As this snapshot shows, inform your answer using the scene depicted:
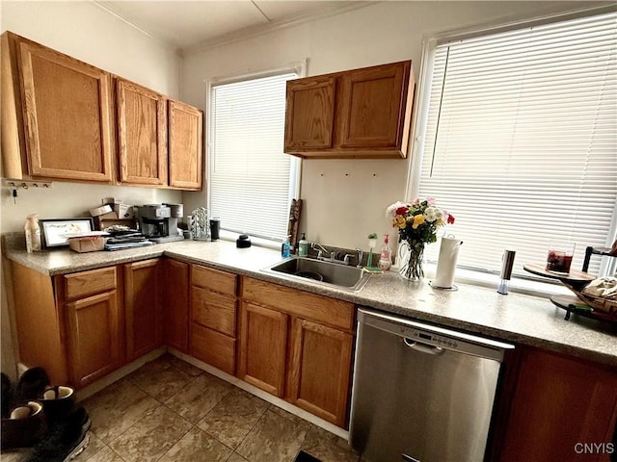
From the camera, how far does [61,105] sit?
1572 millimetres

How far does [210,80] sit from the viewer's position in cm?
244

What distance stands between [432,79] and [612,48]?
2.73 feet

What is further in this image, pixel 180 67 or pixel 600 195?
pixel 180 67

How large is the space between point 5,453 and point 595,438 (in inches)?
103

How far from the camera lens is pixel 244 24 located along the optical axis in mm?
2117

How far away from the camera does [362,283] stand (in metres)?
1.50

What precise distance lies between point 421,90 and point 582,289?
1394 mm

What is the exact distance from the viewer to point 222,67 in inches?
93.4

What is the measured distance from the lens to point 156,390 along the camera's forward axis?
175 centimetres

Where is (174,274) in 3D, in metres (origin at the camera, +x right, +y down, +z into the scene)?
(-1.02, 0.34, 1.93)

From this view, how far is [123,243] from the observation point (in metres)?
1.93

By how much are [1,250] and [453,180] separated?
9.76 feet

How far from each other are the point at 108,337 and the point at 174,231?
37.9 inches

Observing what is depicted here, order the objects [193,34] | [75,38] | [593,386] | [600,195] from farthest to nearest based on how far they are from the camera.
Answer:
[193,34]
[75,38]
[600,195]
[593,386]

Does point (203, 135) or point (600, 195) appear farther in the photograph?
point (203, 135)

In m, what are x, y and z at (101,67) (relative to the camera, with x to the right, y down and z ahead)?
(-1.63, -1.29, 1.99)

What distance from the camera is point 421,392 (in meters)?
1.16

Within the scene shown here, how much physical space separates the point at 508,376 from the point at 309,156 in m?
1.70

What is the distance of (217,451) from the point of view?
4.48 ft

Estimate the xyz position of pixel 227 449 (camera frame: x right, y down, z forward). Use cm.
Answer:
(-44, 120, 138)

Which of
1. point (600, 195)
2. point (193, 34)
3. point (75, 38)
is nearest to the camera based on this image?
point (600, 195)

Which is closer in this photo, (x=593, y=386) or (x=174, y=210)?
(x=593, y=386)
